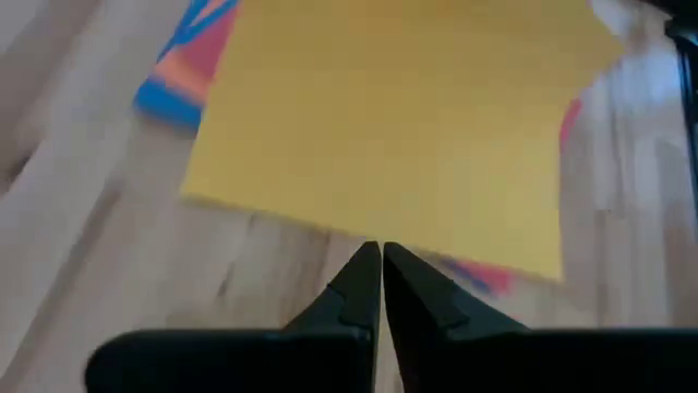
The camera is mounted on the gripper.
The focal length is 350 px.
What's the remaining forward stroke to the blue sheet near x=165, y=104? About 6.2 inches.
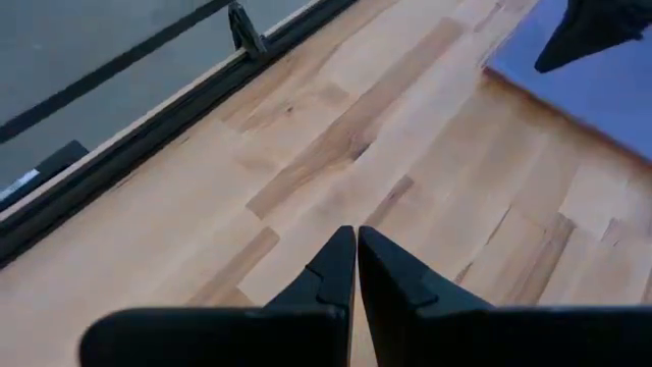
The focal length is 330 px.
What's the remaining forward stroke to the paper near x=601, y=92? About 12.0 inches.
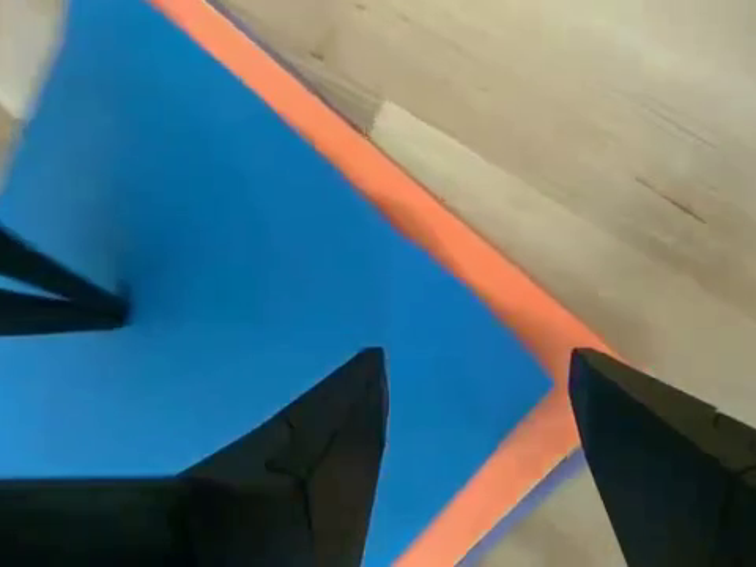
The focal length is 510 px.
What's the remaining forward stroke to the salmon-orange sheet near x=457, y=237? About 1.7 inches.
